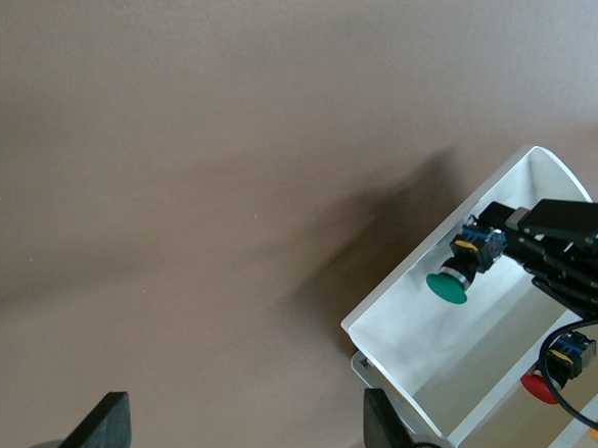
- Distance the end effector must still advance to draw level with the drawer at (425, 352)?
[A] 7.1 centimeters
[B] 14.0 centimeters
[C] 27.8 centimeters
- [C]
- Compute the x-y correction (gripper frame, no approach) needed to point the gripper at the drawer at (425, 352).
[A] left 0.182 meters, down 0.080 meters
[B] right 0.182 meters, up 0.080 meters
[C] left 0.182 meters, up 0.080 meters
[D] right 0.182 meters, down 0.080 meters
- [D]
